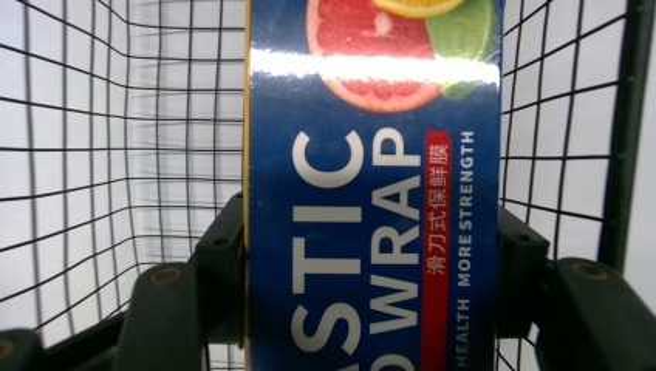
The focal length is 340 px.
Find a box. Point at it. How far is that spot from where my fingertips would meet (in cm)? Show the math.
Where the fingertips would meet: at (354, 204), depth ≈ 11.2 cm
Box: at (375, 102), depth ≈ 6.0 cm
Ahead = object depth - fingertip depth = 6.0 - 11.2 = -5.2 cm
Right of the fingertips ≈ 0.0 cm
Down from the fingertips ≈ -2.1 cm
Total distance = √(ahead² + right² + down²) = √((-5.2)² + 0.0² + (-2.1)²) = 5.6 cm
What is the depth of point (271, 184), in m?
0.060
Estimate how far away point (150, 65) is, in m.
0.153
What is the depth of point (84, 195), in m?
0.161
